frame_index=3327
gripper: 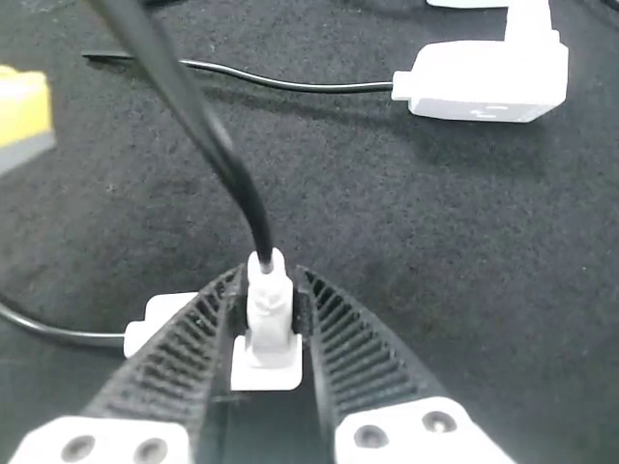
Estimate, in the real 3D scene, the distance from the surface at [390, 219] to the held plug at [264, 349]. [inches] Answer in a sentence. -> My estimate is 2.6 inches.
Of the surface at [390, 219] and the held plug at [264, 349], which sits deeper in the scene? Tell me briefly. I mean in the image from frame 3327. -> Probably the surface at [390, 219].
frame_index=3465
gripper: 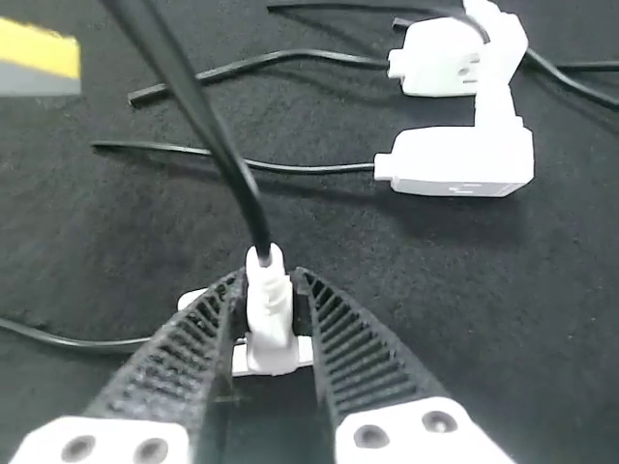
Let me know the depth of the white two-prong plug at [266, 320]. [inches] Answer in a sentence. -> It's about 4.7 inches away.
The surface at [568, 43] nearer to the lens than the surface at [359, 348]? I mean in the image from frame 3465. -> No.
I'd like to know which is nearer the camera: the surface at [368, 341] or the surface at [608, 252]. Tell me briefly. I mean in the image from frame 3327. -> Going with the surface at [368, 341].
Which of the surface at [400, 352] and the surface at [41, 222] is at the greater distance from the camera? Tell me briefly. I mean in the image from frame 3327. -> The surface at [41, 222], I'd say.
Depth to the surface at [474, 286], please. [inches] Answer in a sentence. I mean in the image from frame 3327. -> I'd say 6.1 inches.
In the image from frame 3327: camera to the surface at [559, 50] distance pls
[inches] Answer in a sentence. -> I'd estimate 5.7 inches.
